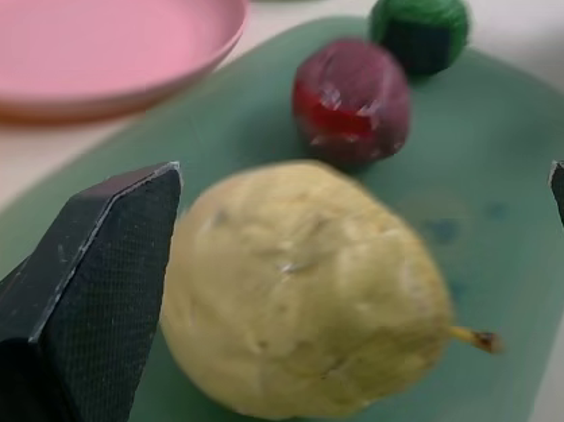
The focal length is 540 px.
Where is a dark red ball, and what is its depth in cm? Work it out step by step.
Pixel: (350, 95)
Opposite edges: (340, 39), (361, 163)
Size in pixels = √((361 - 340)² + (163 - 39)²) = 126 px
Physical size ≈ 5.7 cm
Depth = focal length · physical size / size in pixels = 540 · 5.7 / 126 = 24.4 cm
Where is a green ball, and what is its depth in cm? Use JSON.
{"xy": [418, 20], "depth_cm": 29.3}
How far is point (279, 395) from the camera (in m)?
0.131
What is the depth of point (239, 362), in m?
0.130
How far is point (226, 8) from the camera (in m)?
0.345
